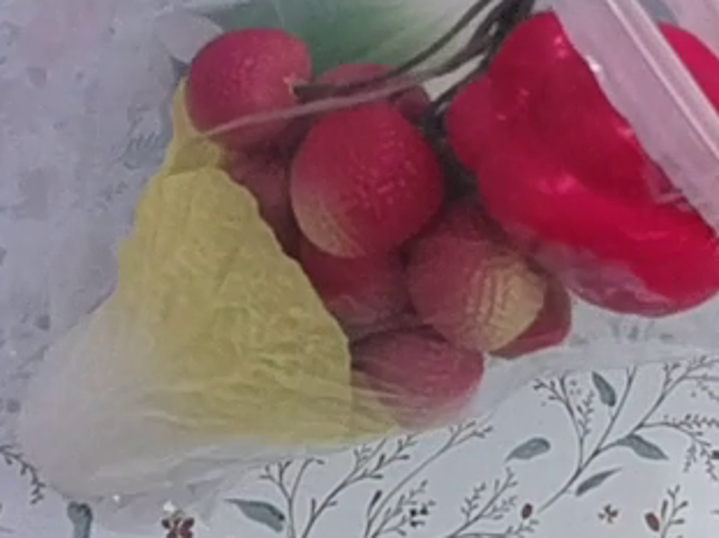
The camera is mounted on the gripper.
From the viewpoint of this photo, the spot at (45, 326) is 42.2cm away.
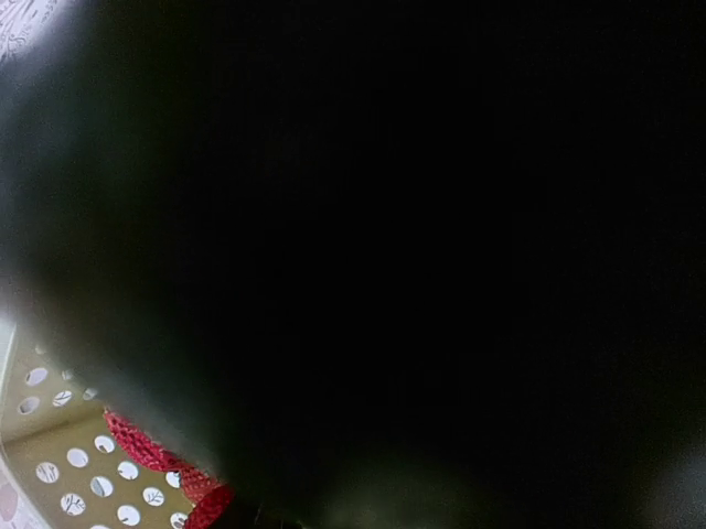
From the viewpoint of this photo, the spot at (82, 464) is 10.1cm away.
